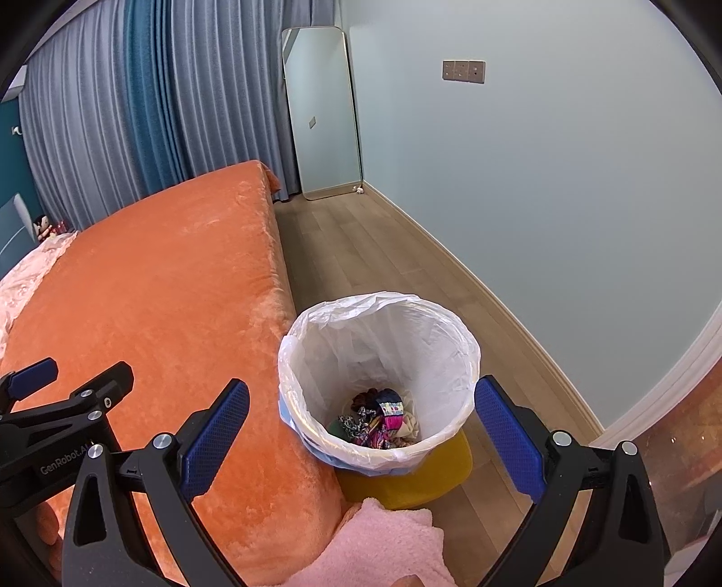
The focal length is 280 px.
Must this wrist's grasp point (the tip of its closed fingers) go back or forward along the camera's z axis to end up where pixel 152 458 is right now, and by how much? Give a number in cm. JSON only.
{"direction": "back", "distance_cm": 7.7}

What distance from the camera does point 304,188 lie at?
6.731 feet

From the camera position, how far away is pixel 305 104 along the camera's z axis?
66.09 inches

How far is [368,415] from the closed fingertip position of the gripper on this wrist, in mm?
383

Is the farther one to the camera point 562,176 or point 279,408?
point 562,176

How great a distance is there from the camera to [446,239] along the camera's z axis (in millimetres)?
1330

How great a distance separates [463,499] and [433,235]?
4.024 feet

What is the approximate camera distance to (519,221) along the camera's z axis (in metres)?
0.843

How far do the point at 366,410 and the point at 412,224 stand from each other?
4.267 feet

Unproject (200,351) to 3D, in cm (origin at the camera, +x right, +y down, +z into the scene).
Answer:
(-27.1, 8.2, 40.8)

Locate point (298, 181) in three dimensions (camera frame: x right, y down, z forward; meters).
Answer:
(-0.512, -0.961, 2.035)

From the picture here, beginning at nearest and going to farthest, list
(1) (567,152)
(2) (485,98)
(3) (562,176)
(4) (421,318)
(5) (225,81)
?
(4) (421,318), (1) (567,152), (3) (562,176), (2) (485,98), (5) (225,81)

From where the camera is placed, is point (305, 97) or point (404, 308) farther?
point (305, 97)

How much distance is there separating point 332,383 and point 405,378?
14.2 cm

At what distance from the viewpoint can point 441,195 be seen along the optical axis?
124.5 cm

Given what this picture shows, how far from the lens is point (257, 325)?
455mm

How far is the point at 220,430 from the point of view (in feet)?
0.254

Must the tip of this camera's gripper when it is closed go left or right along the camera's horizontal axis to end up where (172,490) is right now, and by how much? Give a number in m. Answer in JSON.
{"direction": "left", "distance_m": 0.047}

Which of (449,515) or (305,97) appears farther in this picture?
(305,97)

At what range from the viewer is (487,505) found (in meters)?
0.581

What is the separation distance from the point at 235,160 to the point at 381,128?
3.555ft

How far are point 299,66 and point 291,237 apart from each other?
135.2 cm

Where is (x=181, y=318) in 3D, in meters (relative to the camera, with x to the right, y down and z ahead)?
(-0.358, 0.030, 0.469)

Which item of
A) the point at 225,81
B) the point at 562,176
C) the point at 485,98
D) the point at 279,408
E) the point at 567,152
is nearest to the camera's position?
the point at 279,408

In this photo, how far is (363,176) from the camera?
212.6 centimetres

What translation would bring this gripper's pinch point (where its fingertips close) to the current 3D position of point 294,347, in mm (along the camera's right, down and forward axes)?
(-89, 22, 225)

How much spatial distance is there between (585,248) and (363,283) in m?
0.940
